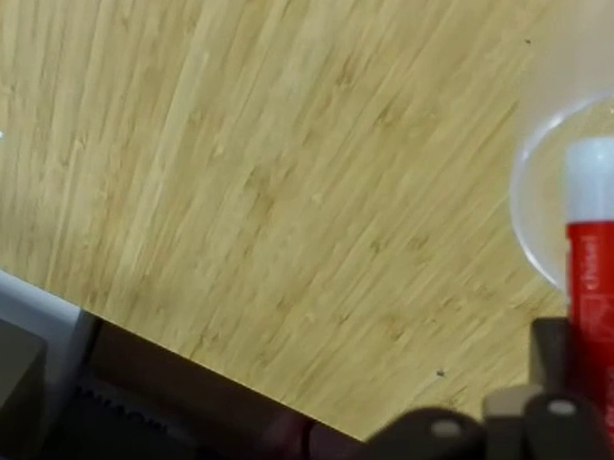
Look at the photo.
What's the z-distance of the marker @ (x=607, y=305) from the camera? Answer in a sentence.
From the lens, the marker @ (x=607, y=305) is about 14.7 centimeters away.
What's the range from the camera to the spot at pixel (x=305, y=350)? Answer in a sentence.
In camera coordinates, the spot at pixel (x=305, y=350) has a depth of 53.1 centimeters.
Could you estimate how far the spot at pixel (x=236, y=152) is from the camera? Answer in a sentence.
The distance between the lens and the spot at pixel (x=236, y=152) is 42.0 centimeters.
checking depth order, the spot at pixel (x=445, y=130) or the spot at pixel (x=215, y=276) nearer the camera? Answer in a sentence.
From the camera's viewpoint, the closer of the spot at pixel (x=445, y=130) and the spot at pixel (x=215, y=276) is the spot at pixel (x=445, y=130).
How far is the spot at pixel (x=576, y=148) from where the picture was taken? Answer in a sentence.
The spot at pixel (x=576, y=148) sits 15.4 centimeters from the camera.
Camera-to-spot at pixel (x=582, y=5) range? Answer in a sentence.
The scene depth at the spot at pixel (x=582, y=5) is 20.8 centimeters.
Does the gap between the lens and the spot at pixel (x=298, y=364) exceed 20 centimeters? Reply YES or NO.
YES.
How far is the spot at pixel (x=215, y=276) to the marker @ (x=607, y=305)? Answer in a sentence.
The distance separating the spot at pixel (x=215, y=276) and the marker @ (x=607, y=305) is roughly 37.4 centimeters.
